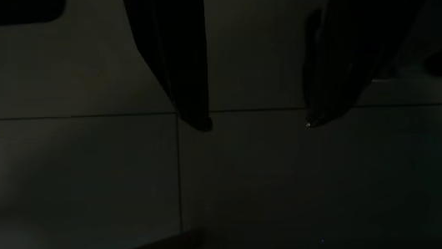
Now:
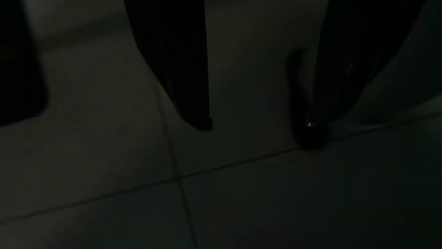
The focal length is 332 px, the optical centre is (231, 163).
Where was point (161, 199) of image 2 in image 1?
[156, 129]
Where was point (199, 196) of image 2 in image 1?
[193, 134]
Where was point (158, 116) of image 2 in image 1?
hidden
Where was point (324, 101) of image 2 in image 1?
on the gripper
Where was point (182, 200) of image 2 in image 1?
[176, 135]
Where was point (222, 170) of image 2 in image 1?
[221, 113]
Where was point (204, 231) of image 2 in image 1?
[191, 170]
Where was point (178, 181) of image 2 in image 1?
[176, 115]
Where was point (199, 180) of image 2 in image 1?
hidden
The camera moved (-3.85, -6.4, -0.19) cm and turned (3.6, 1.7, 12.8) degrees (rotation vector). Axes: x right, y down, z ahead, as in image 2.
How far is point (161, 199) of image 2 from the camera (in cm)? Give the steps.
Match in image 1: (156, 129)
Lens distortion: small
Without the rotation = (156, 129) rotated by (-3.6, -1.7, -12.8) degrees = (142, 168)
Parallax in y = 168 - 199 = -31 px
Pixels from centre = 168 - 163 = 5 px
Depth = (focal length * move down - pixels from centre * move ahead) / parallax = (332 * (-6.4) - 5 * (-0.19)) / (-31) = (-2124.8 - (-0.95)) / (-31) = -2123.85 / (-31) = 68.5 cm
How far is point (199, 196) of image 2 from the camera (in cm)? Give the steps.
Match in image 1: (193, 134)
Lens distortion: small
Without the rotation = (193, 134) rotated by (-3.6, -1.7, -12.8) degrees = (180, 165)
Parallax in y = 165 - 196 = -31 px
Pixels from centre = 165 - 163 = 2 px
Depth = (focal length * move down - pixels from centre * move ahead) / parallax = (332 * (-6.4) - 2 * (-0.19)) / (-31) = (-2124.8 - (-0.38)) / (-31) = -2124.42 / (-31) = 68.5 cm
